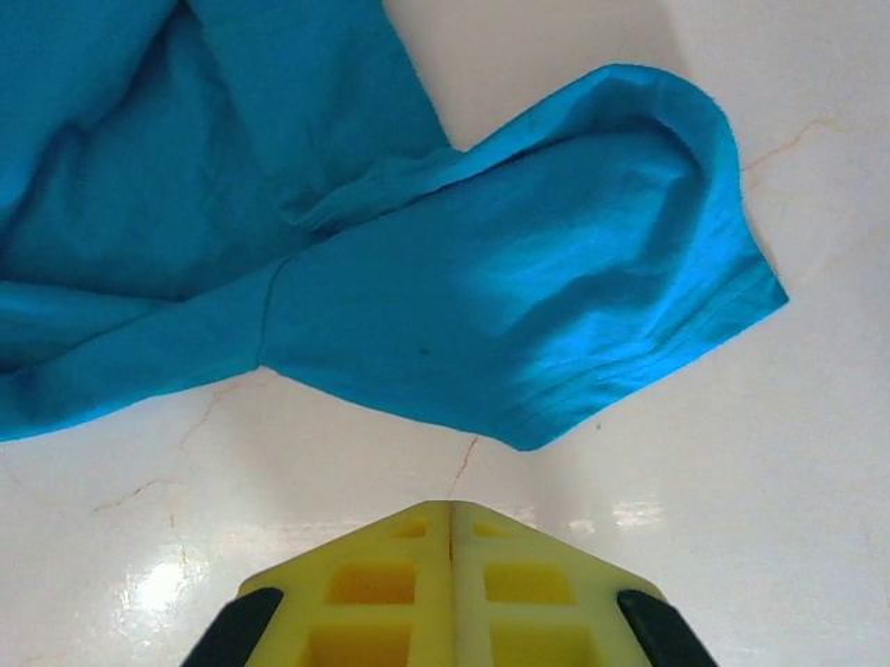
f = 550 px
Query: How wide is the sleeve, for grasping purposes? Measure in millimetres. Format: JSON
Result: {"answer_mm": 104}
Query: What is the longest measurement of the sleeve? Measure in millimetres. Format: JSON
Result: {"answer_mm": 152}
